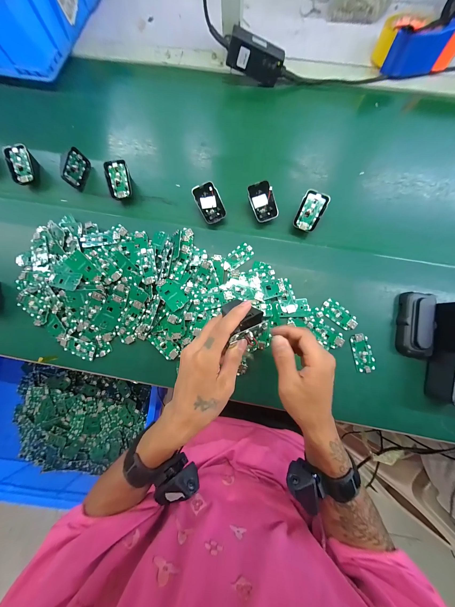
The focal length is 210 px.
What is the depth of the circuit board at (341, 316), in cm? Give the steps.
Edge pixels: (322, 303), (356, 327)
Real size ≈ 7.3 cm
Size in the image = √((356 - 322)² + (327 - 303)²) = 42 px
Distance = focal length · real size / size in the image = 210 · 7.3 / 42 = 36.5 cm
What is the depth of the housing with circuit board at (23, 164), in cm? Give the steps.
Edge pixels: (15, 144), (30, 185)
Real size ≈ 8.9 cm
Size in the image = √((30 - 15)² + (185 - 144)²) = 44 px
Distance = focal length · real size / size in the image = 210 · 8.9 / 44 = 42.5 cm
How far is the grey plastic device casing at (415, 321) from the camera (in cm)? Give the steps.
Edge pixels: (417, 292), (412, 357)
Real size ≈ 10.9 cm
Size in the image = √((417 - 412)² + (357 - 292)²) = 65 px
Distance = focal length · real size / size in the image = 210 · 10.9 / 65 = 35.2 cm
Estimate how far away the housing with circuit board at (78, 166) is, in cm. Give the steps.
Edge pixels: (75, 147), (75, 189)
Real size ≈ 8.4 cm
Size in the image = 189 - 147 = 42 px
Distance = focal length · real size / size in the image = 210 · 8.4 / 42 = 42.0 cm
